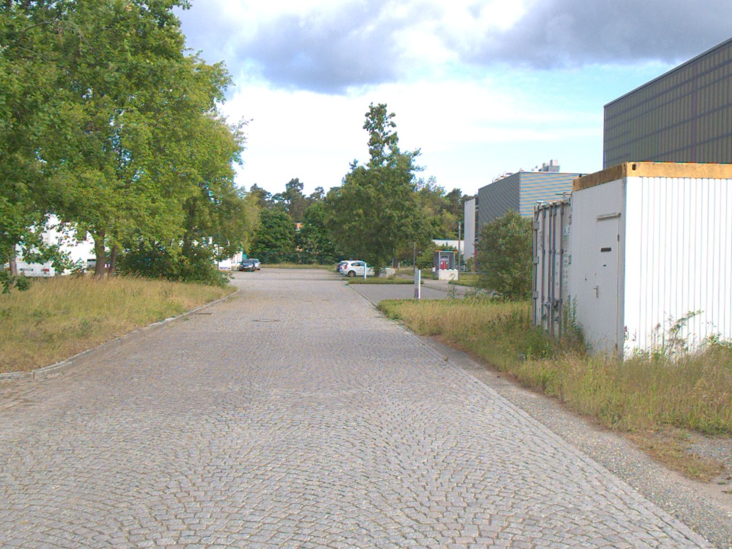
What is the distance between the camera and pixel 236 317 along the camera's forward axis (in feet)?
81.6

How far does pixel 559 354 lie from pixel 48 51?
8.36 meters

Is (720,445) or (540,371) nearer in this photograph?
(720,445)

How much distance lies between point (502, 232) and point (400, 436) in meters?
21.5

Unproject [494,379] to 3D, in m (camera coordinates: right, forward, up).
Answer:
(1.78, 11.37, -1.39)

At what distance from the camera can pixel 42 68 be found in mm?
10771

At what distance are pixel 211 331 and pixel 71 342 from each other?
6.28m

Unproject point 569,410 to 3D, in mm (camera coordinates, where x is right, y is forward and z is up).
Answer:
(2225, 9032, -1423)

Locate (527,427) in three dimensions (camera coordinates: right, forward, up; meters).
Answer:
(1.56, 8.00, -1.42)

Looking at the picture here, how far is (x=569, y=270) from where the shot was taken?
13905mm

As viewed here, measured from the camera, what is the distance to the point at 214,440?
7.35 meters

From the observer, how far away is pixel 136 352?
15272 mm

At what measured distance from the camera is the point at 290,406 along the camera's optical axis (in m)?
9.04

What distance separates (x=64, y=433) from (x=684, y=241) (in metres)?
8.15

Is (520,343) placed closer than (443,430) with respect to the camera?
No

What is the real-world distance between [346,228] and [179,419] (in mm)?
56082

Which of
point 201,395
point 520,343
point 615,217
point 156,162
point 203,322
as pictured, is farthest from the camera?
point 156,162

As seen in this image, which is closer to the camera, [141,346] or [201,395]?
[201,395]

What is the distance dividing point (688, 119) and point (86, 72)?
3286 centimetres

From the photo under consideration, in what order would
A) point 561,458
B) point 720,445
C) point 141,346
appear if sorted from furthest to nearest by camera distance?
point 141,346 > point 720,445 > point 561,458

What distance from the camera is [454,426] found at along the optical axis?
7.92 metres

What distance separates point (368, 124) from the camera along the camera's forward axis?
66875 millimetres

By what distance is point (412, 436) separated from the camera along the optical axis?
755 cm
